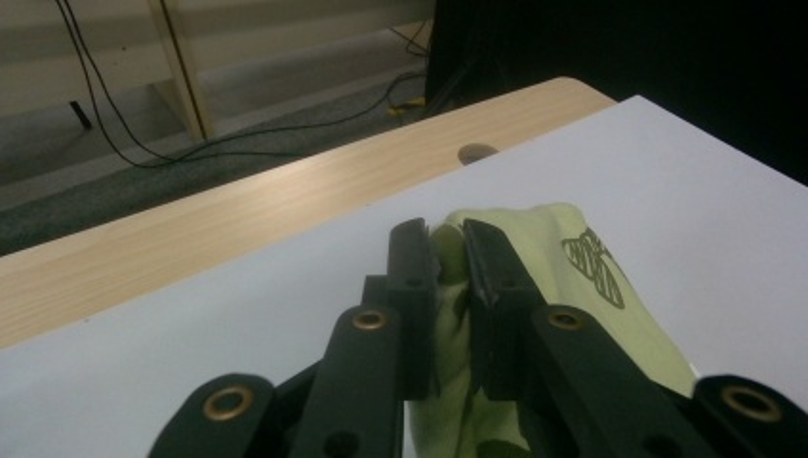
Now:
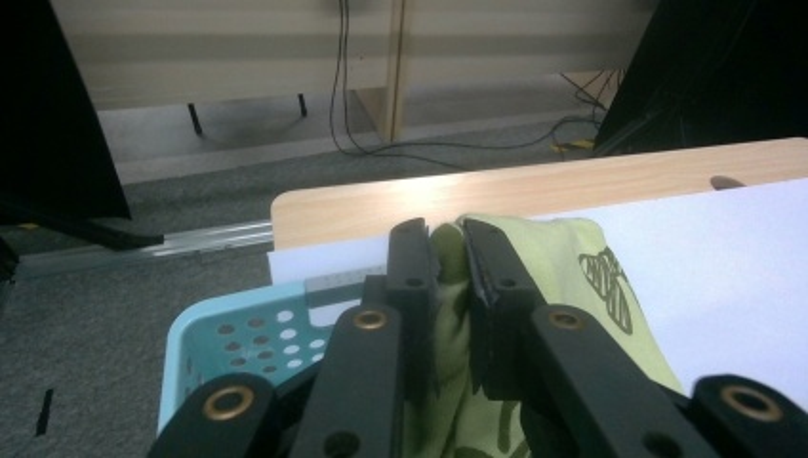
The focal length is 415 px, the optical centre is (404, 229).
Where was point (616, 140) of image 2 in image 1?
[443, 94]
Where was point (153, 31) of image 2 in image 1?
out of view
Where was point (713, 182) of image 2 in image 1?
[464, 154]
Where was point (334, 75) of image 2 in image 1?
[89, 76]
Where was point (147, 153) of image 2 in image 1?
out of view
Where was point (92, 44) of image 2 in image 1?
out of view
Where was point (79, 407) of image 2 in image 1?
out of view
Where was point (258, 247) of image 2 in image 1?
hidden
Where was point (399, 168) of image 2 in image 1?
[218, 170]
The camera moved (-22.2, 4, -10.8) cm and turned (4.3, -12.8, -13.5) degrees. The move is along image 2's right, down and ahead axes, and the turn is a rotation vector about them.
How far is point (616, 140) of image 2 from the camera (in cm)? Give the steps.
Match in image 1: (443, 94)
Lens distortion: small
Corrected for the turn = (443, 94) rotated by (-4.3, 12.8, 13.5) degrees = (566, 145)
Disparity in x = 566 − 616 = -50 px
Pixels from centre = 566 − 404 = 162 px
Depth = (focal length × move right − pixels from centre × move ahead) / disparity = (415 × (-22.2) − 162 × (-10.8)) / (-50) = (-9213 − (-1749.6)) / (-50) = -7463.4 / (-50) = 149.3 cm
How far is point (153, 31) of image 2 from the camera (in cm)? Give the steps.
Match in image 1: out of view, so can't triangulate
Depth ≈ 106.4 cm
